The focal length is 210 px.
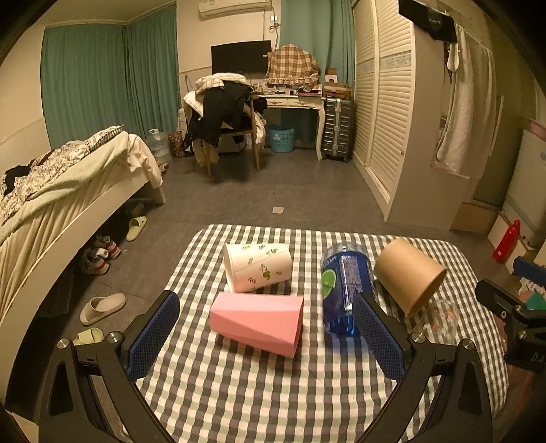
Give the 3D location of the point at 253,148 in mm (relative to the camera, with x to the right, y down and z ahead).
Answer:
(-106, -772, 1800)

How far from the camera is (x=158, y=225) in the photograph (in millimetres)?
1281

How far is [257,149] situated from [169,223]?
1.051 meters

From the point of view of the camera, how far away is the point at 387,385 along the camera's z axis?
6.36 inches

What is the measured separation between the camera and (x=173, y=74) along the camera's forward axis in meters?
2.115

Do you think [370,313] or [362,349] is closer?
[370,313]

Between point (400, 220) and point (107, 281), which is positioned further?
point (400, 220)

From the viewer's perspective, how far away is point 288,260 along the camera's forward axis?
26.7 centimetres

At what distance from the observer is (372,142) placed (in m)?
1.572

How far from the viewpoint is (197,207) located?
1.432 metres

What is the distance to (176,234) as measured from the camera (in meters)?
1.193

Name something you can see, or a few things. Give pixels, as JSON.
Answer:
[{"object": "glass cup", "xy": [440, 318]}]

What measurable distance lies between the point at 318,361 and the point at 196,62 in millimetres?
3101

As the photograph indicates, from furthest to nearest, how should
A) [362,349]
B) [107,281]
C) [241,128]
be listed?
[241,128] > [107,281] > [362,349]

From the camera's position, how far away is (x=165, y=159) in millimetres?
2247

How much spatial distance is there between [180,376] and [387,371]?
21.8 cm

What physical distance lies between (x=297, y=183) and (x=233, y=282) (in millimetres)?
1548

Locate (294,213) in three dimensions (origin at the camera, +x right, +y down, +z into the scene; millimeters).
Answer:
(191, -132, 1346)
